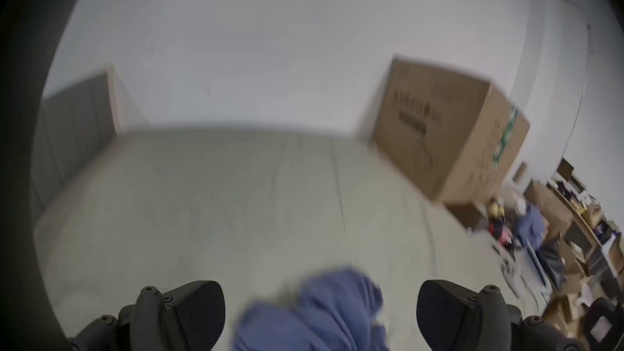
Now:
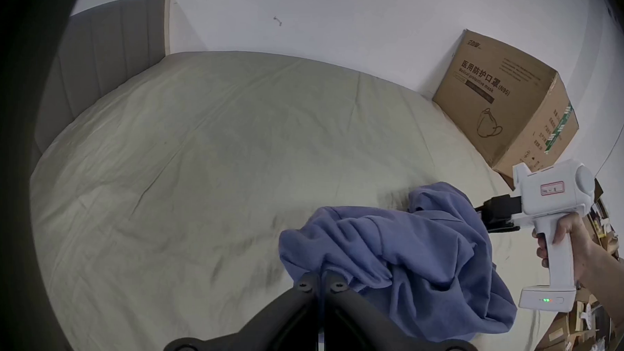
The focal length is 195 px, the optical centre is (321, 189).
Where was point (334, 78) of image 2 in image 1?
[258, 149]
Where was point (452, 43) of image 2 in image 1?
[382, 72]
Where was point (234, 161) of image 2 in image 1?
[159, 271]
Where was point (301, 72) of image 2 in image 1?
[226, 150]
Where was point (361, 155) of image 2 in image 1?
[260, 247]
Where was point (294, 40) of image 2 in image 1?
[225, 109]
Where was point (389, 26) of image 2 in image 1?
[313, 78]
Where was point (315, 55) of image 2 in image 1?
[246, 121]
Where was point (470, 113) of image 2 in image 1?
[405, 149]
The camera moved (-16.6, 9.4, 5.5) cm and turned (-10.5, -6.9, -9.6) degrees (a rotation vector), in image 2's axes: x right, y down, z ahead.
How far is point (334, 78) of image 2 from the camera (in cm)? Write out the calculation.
Match in image 1: (258, 149)
Lens distortion: too large to triangulate
Depth: about 64.3 cm
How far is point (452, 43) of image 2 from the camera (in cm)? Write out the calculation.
Match in image 1: (382, 72)
Lens distortion: too large to triangulate
Depth: about 69.3 cm
